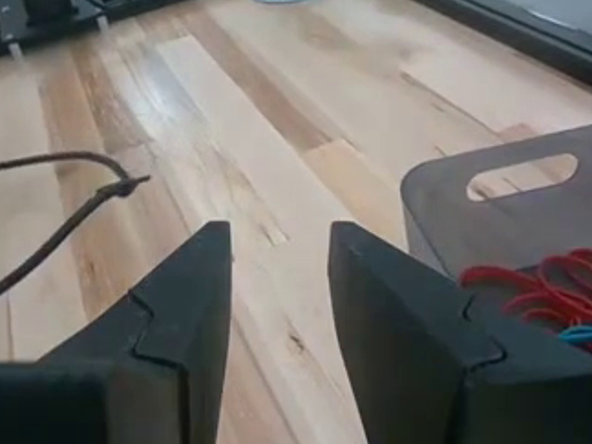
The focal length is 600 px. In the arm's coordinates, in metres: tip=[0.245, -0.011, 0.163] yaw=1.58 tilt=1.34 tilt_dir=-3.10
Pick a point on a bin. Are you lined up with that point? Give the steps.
Bin: at (589, 229)
Going straight down, the gripper lands: below the picture
Error right in the picture ≈ 0.155 m
Error up in the picture ≈ 0.144 m
Picture right, in the arm's axes = (cos(yaw), sin(yaw)) = (cos(1.58), sin(1.58)) = (-0.009, 1.000)
Picture up, in the arm's axes = (-sin(yaw), cos(yaw)) = (-1.000, -0.009)
Move = error right · picture right + error up · picture up = 0.155 · (-0.009, 1.000) + 0.144 · (-1.000, -0.009) = (-0.145, 0.154) m
Target = tip + move = (0.245, -0.011) + (-0.145, 0.154) = (0.100, 0.143) m
Length of the move = √((-0.145)² + 0.154²) = 0.212 m
Lined up (within 0.02 m)? 0.212 ≥ 0.02, so no
